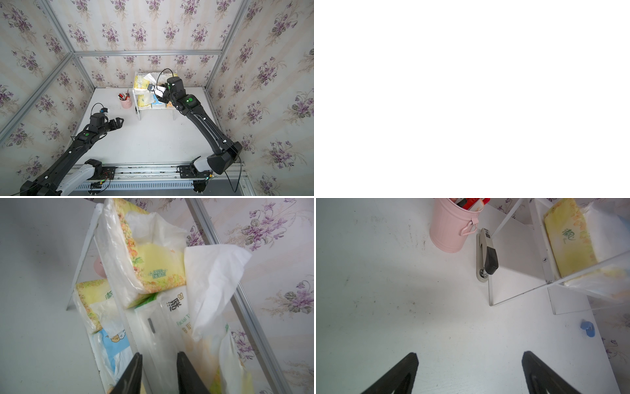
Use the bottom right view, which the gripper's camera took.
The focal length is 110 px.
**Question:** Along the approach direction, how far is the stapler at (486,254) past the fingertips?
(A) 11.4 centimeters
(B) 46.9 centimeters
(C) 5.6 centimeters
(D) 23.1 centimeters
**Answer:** (D) 23.1 centimeters

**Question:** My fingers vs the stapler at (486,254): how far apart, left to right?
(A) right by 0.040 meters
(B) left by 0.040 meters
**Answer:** (A) right by 0.040 meters

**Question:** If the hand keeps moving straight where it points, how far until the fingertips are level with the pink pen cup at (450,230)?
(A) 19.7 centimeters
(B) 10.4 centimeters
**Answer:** (A) 19.7 centimeters

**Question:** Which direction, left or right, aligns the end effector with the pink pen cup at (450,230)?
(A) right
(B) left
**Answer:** (B) left

